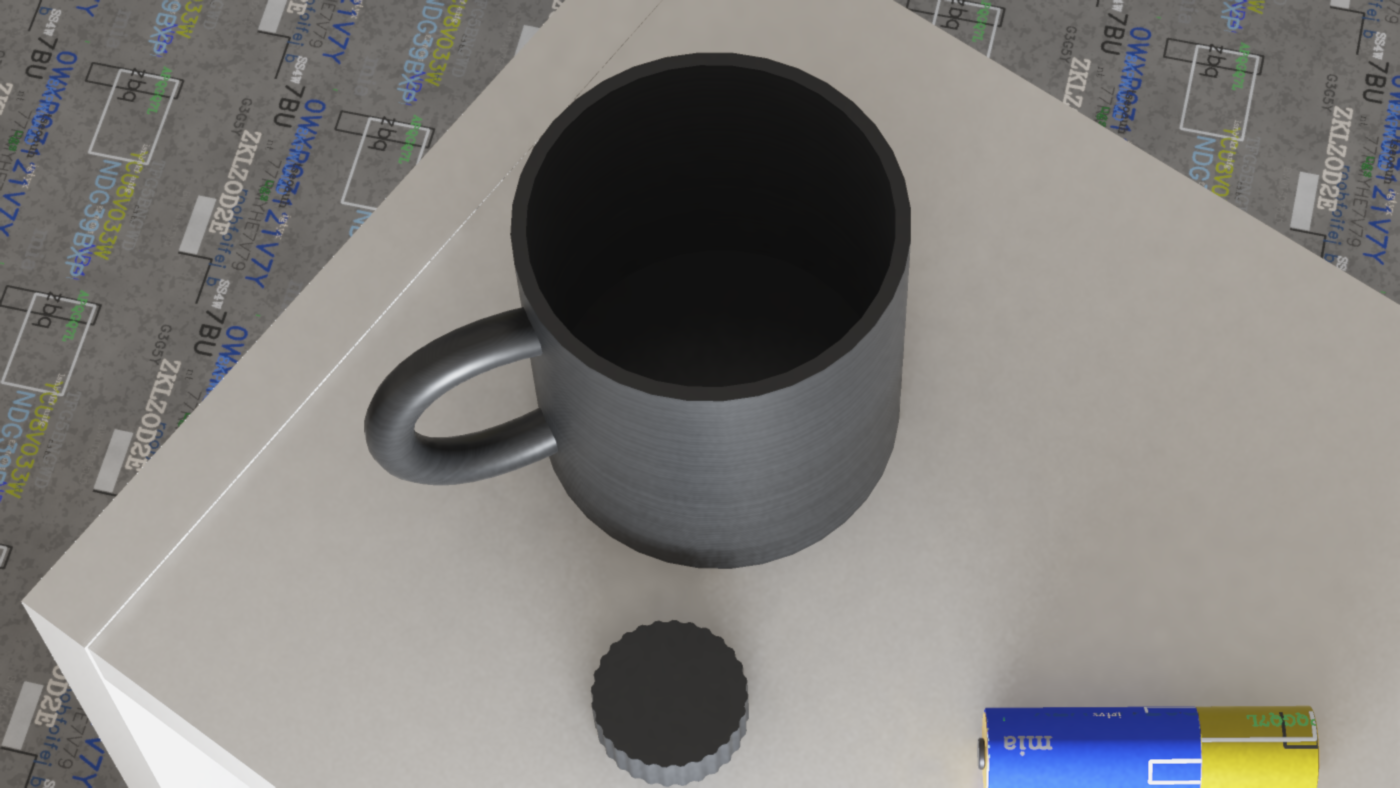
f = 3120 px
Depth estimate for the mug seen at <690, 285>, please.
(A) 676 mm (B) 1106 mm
A
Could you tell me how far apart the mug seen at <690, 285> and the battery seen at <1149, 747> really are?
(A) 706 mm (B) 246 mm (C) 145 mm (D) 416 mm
C
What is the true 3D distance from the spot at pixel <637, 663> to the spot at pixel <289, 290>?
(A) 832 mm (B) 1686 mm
B
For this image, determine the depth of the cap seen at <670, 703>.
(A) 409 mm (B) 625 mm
B
